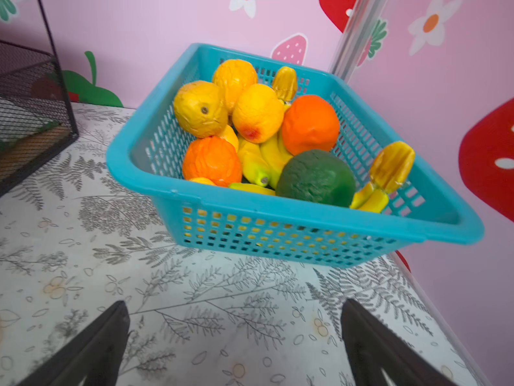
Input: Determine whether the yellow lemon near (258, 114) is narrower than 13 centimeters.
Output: Yes.
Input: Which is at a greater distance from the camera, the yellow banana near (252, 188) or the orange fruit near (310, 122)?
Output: The orange fruit is the more distant one.
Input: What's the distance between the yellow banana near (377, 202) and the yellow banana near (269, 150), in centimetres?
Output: Just about 13.9 centimeters.
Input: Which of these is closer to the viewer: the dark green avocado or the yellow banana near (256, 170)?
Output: Pretty sure it's the dark green avocado.
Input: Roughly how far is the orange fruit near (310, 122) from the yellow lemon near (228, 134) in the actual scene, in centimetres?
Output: About 10.1 centimeters apart.
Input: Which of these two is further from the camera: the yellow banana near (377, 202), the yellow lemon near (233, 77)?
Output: The more distant is the yellow lemon.
